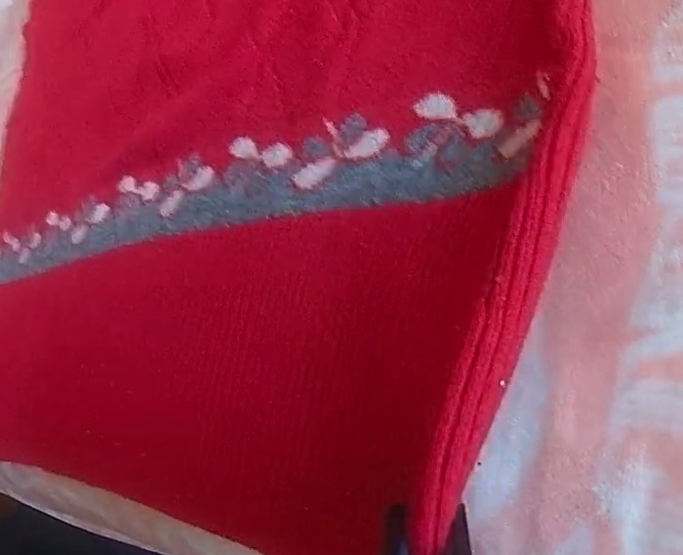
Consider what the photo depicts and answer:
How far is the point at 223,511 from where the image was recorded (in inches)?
7.18

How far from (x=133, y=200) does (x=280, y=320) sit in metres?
0.117

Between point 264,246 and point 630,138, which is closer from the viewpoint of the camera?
point 630,138

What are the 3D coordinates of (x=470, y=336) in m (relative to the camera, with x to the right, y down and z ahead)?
(0.028, 0.013, 0.128)

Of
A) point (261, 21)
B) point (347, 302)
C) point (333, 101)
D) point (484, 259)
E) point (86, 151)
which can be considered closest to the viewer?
point (484, 259)

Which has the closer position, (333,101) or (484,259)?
(484,259)

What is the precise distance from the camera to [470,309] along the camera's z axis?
5.80 inches

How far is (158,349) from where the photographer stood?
21.8cm

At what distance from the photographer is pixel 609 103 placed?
5.57 inches

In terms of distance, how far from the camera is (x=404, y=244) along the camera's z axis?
6.57 inches

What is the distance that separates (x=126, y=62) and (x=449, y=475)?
0.878ft

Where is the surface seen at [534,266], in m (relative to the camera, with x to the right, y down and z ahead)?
(0.043, -0.003, 0.129)

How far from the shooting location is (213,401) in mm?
192

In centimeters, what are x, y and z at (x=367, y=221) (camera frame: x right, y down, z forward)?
(0.7, -1.7, 17.7)

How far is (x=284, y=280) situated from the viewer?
18.9 centimetres

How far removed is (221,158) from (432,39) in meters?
0.092

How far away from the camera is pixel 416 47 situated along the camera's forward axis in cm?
18.0

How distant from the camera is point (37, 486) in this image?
11.94 inches

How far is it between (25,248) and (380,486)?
28.1 centimetres

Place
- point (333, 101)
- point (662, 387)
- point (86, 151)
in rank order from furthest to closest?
1. point (86, 151)
2. point (333, 101)
3. point (662, 387)

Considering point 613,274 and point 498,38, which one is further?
point 498,38

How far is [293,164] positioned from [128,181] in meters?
0.103

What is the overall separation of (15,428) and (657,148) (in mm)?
318
